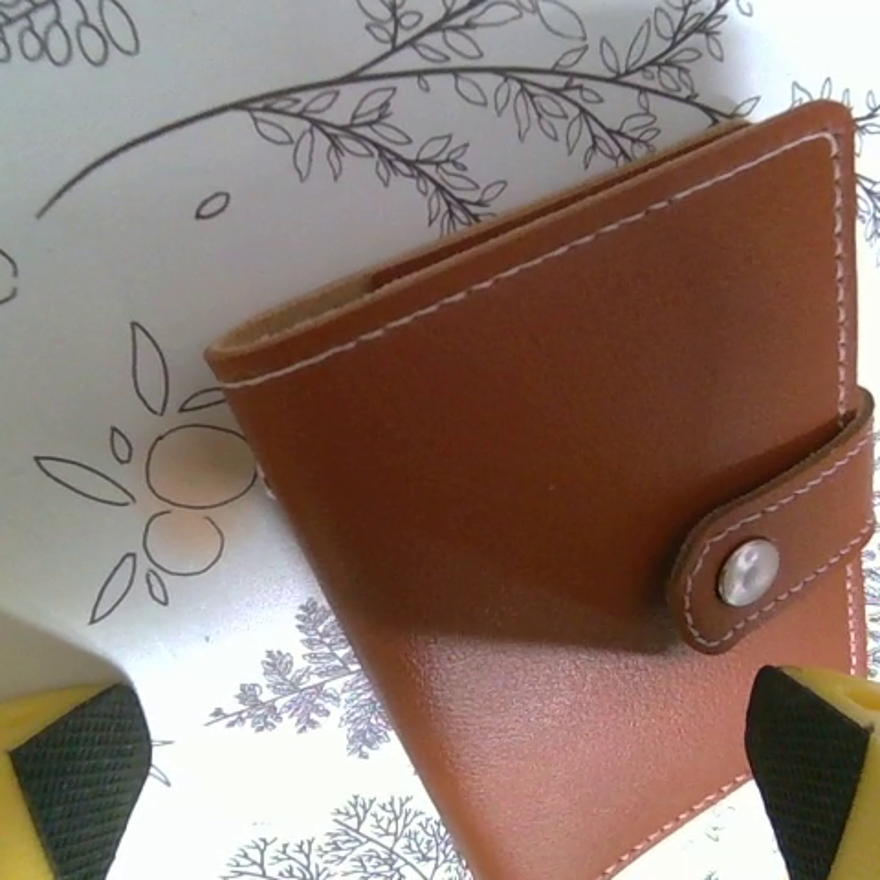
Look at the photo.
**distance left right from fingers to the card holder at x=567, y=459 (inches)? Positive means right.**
0.6

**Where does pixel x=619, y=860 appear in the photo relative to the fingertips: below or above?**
below

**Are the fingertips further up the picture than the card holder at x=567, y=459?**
no

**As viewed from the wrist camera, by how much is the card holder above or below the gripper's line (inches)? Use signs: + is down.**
-1.4

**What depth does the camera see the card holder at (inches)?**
3.1

